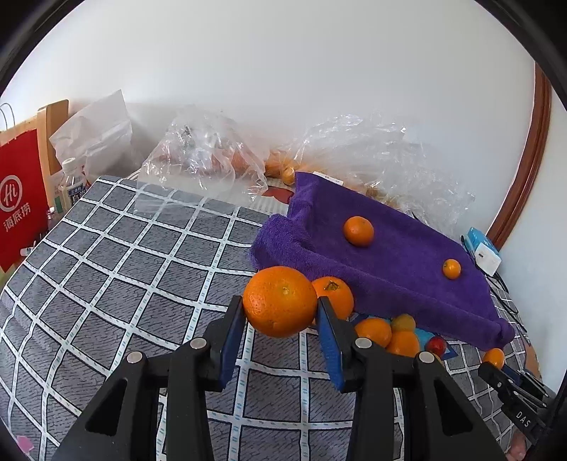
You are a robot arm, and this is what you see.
**Depth check: is the checked cover at 123,270 in front of the surface at 134,130 from the camera's point of view? Return JSON.**
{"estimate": true}

**Is the surface at 398,112 nearer the camera than the surface at 360,220 is? Return JSON.**
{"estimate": false}

**Looking at this photo, what's the depth of the surface at 338,322 (centimetres)? Return JSON.**
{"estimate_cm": 9.0}

**Could you estimate how far the surface at 405,215 is from the camera (centimetres)? Return JSON.**
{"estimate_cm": 33.1}

